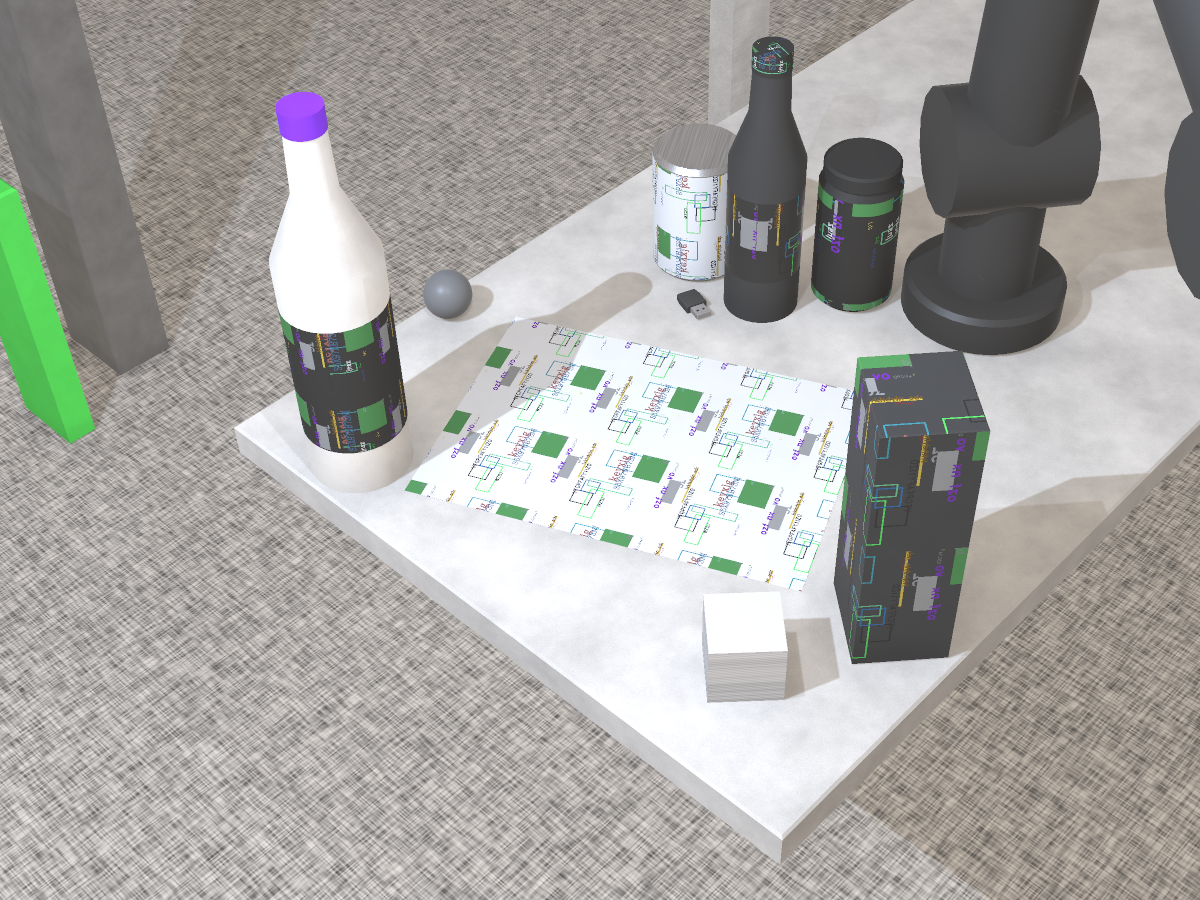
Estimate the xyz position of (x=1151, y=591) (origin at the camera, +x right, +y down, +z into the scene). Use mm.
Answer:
(725, 186, 2166)

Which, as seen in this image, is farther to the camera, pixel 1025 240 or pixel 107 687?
pixel 107 687

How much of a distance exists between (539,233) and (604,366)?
4.987 feet

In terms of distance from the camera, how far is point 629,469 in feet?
3.949

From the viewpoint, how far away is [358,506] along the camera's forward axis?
118.4 cm

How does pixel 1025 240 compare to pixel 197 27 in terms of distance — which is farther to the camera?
pixel 197 27

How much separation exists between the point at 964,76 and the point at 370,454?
74.9 cm

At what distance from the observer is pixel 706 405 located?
1252 millimetres

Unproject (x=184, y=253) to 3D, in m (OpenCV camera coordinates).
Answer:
(-0.696, -0.329, 2.761)

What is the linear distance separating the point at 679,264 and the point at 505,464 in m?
0.252

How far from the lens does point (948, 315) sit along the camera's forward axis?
4.167 ft

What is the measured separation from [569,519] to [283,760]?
973mm

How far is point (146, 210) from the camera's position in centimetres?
285.4

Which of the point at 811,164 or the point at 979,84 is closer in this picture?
the point at 979,84

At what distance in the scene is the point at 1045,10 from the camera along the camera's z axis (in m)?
1.084

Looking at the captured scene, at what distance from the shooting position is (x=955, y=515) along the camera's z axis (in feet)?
3.203

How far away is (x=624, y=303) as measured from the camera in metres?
1.344
